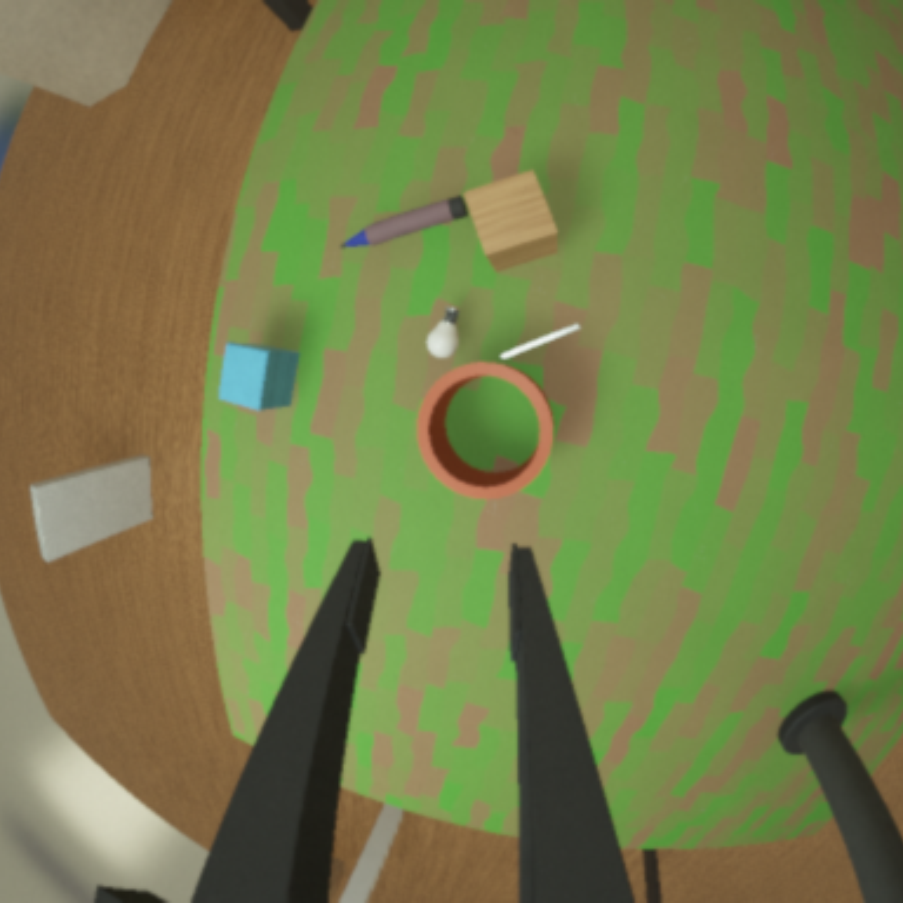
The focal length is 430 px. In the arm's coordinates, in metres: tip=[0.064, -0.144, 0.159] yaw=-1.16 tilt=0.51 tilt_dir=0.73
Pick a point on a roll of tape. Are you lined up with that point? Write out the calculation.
Roll of tape: at (445, 452)
Where the gripper would land: (515, 442)
Error right in the picture ≈ -0.050 m
Error up in the picture ≈ -0.007 m
Picture right, in the arm's axes = (cos(yaw), sin(yaw)) = (cos(-1.16), sin(-1.16)) = (0.399, -0.917)
Picture up, in the arm's axes = (-sin(yaw), cos(yaw)) = (0.917, 0.399)
Move = error right × picture right + error up × picture up = -0.050 × (0.399, -0.917) + (-0.007) × (0.917, 0.399) = (-0.026, 0.043) m
Goal = tip + move = (0.064, -0.144) + (-0.026, 0.043) = (0.038, -0.101) m
Distance to move = √((-0.026)² + 0.043²) = 0.050 m
Lined up (within 0.02 m)? 0.050 ≥ 0.02, so no
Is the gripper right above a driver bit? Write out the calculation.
Driver bit: at (539, 342)
Where the gripper would land: (515, 442)
Error right in the picture ≈ 0.016 m
Error up in the picture ≈ 0.078 m
Picture right, in the arm's axes = (cos(yaw), sin(yaw)) = (cos(-1.16), sin(-1.16)) = (0.399, -0.917)
Picture up, in the arm's axes = (-sin(yaw), cos(yaw)) = (0.917, 0.399)
Move = error right × picture right + error up × picture up = 0.016 × (0.399, -0.917) + 0.078 × (0.917, 0.399) = (0.078, 0.016) m
Goal = tip + move = (0.064, -0.144) + (0.078, 0.016) = (0.142, -0.128) m
Distance to move = √(0.078² + 0.016²) = 0.080 m
Lined up (within 0.02 m)? 0.080 ≥ 0.02, so no
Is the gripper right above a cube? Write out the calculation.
Cube: at (513, 222)
Where the gripper would land: (515, 442)
Error right in the picture ≈ -0.001 m
Error up in the picture ≈ 0.155 m
Picture right, in the arm's axes = (cos(yaw), sin(yaw)) = (cos(-1.16), sin(-1.16)) = (0.399, -0.917)
Picture up, in the arm's axes = (-sin(yaw), cos(yaw)) = (0.917, 0.399)
Move = error right × picture right + error up × picture up = -0.001 × (0.399, -0.917) + 0.155 × (0.917, 0.399) = (0.142, 0.063) m
Goal = tip + move = (0.064, -0.144) + (0.142, 0.063) = (0.206, -0.081) m
Distance to move = √(0.142² + 0.063²) = 0.155 m
Lined up (within 0.02 m)? 0.155 ≥ 0.02, so no
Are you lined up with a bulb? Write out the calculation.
Bulb: at (445, 335)
Where the gripper would land: (515, 442)
Error right in the picture ≈ -0.051 m
Error up in the picture ≈ 0.080 m
Picture right, in the arm's axes = (cos(yaw), sin(yaw)) = (cos(-1.16), sin(-1.16)) = (0.399, -0.917)
Picture up, in the arm's axes = (-sin(yaw), cos(yaw)) = (0.917, 0.399)
Move = error right × picture right + error up × picture up = -0.051 × (0.399, -0.917) + 0.080 × (0.917, 0.399) = (0.053, 0.079) m
Goal = tip + move = (0.064, -0.144) + (0.053, 0.079) = (0.117, -0.065) m
Distance to move = √(0.053² + 0.079²) = 0.095 m
Lined up (within 0.02 m)? 0.095 ≥ 0.02, so no
